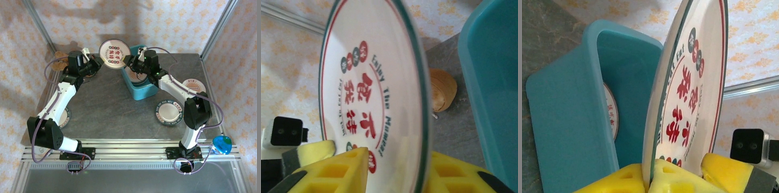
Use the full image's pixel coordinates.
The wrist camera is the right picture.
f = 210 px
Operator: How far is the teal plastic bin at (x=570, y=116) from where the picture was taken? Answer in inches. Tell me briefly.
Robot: Somewhere near 11.2 inches.
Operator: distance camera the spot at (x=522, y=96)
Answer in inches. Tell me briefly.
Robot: It's 13.6 inches away.
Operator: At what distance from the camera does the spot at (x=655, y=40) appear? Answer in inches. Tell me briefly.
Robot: I'd say 15.6 inches.
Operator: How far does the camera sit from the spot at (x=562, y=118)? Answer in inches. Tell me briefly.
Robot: Looks like 11.7 inches.
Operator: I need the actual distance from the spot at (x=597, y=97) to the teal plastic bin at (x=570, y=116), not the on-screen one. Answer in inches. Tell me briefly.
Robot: Best guess: 2.9 inches.
